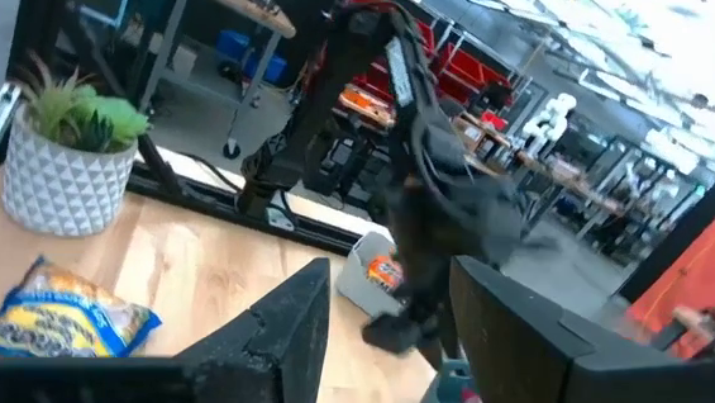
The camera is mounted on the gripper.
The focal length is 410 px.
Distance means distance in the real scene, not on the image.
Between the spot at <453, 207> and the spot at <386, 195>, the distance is 8.4 centimetres.
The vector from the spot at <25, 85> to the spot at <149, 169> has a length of 18.9 centimetres.
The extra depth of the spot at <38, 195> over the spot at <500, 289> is 37.7 centimetres.
